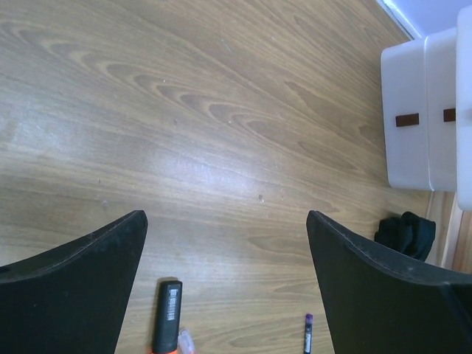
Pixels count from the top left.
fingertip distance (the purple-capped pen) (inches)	15.2
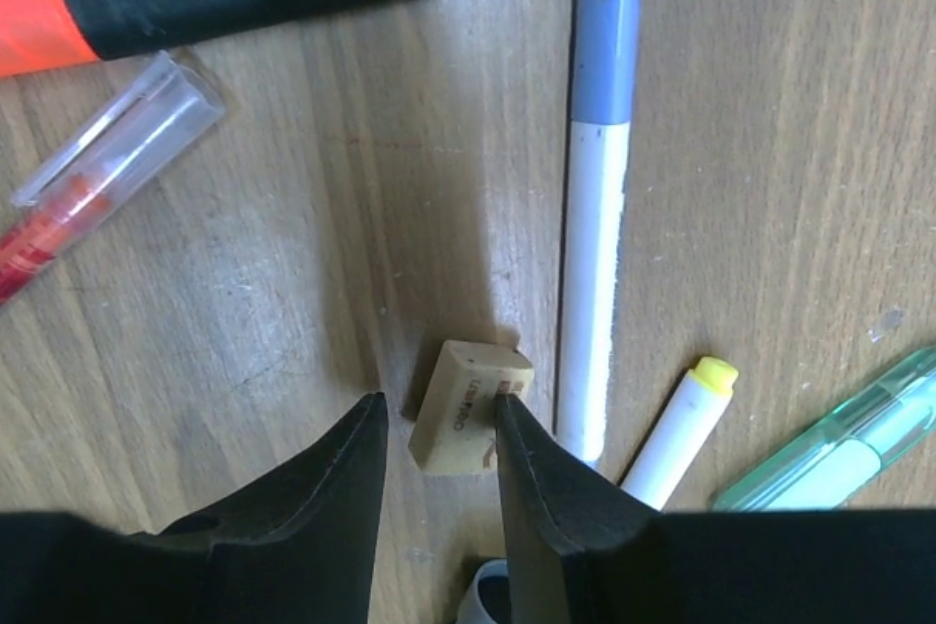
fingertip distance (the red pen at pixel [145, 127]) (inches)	3.4
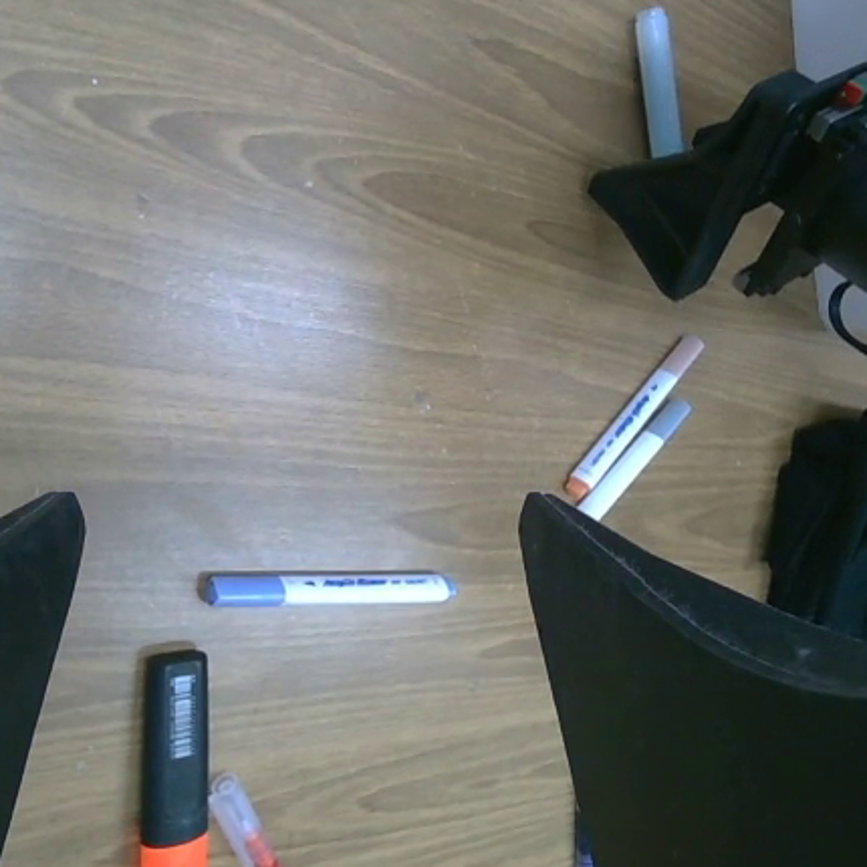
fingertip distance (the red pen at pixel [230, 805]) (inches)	9.2
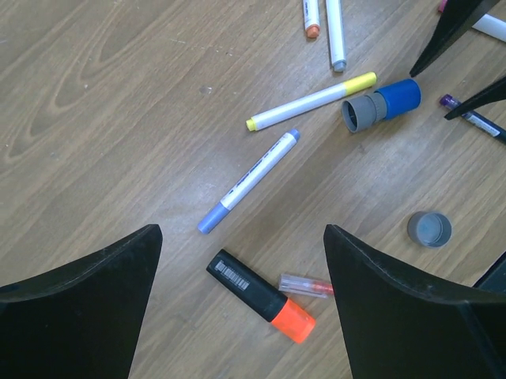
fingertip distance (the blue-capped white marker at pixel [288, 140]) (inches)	5.7
